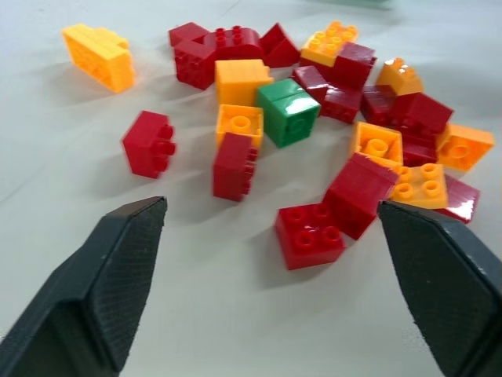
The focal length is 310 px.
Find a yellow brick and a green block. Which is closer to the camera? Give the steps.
Yellow brick: pixel (398, 75), depth: about 25.5 cm
Green block: pixel (290, 110), depth: about 21.6 cm
Comparison: 21.6 < 25.5
Closer: green block
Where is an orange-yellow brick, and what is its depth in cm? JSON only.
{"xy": [100, 53], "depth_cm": 24.4}
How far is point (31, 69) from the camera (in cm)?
26.5
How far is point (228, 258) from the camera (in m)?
0.178
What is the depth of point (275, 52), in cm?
28.4
